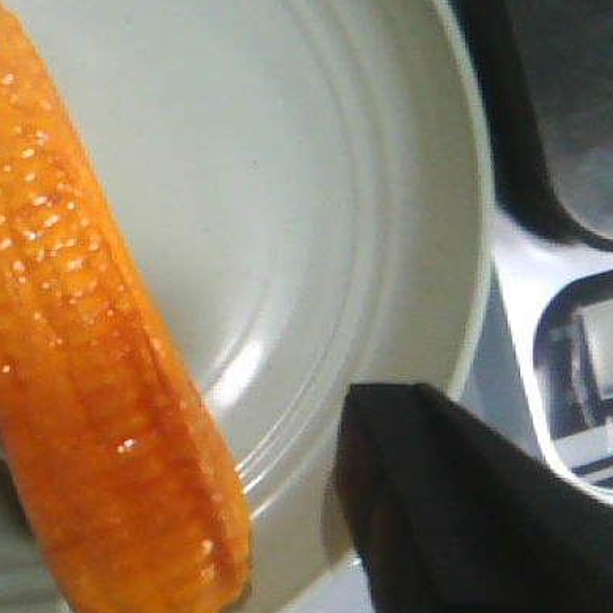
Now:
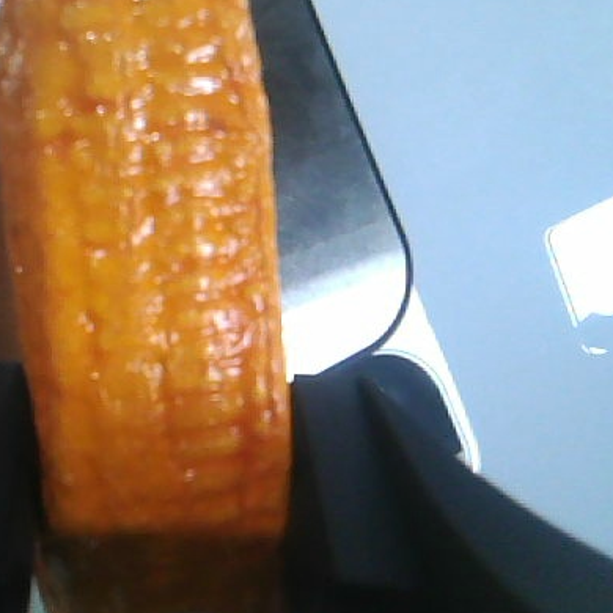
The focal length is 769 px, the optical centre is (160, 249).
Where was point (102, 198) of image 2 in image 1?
moved
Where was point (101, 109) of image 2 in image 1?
moved
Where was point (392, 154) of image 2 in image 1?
out of view
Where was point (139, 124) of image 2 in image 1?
moved
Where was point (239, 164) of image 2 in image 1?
moved
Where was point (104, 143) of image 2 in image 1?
moved
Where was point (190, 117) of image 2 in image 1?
moved
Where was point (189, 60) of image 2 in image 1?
moved
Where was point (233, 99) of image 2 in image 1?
moved
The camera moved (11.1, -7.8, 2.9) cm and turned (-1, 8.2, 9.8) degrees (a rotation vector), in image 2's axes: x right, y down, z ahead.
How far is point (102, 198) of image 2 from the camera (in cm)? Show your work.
Same point in image 1: it moved, so can't triangulate
Depth ≈ 9.2 cm
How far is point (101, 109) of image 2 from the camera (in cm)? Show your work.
Same point in image 1: it moved, so can't triangulate
Depth ≈ 9.2 cm
